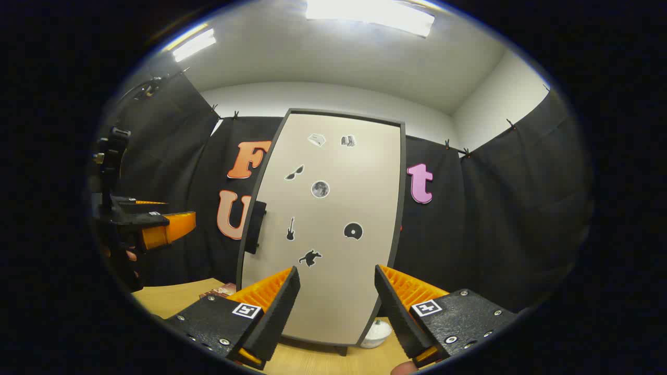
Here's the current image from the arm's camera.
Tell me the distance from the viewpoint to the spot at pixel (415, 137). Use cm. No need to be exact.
It's roughly 77 cm from the lens.
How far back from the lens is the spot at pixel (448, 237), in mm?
The depth is 616 mm.
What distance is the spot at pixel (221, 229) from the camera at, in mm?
763 mm, roughly.
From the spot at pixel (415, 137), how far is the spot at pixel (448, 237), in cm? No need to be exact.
Around 59 cm.
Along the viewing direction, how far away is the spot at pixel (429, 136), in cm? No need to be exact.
Estimated at 129 cm.
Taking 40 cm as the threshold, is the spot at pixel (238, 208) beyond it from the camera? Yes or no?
Yes.
